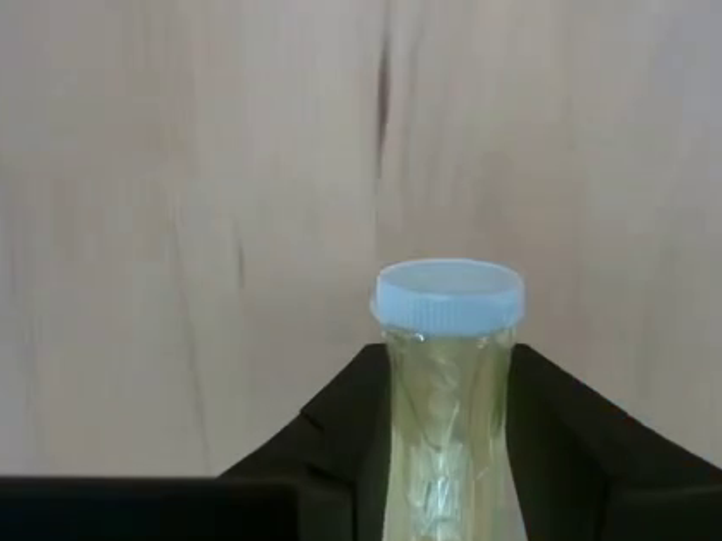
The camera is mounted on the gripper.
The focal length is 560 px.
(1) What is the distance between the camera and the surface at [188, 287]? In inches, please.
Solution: 5.4 inches
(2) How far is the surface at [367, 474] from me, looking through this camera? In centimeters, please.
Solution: 6.9 centimeters
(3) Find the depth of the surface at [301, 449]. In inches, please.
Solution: 2.6 inches
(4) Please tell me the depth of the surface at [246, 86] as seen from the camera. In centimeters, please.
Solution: 13.2 centimeters
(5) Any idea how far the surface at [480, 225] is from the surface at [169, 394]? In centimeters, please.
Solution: 8.8 centimeters
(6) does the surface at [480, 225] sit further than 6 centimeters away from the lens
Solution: yes
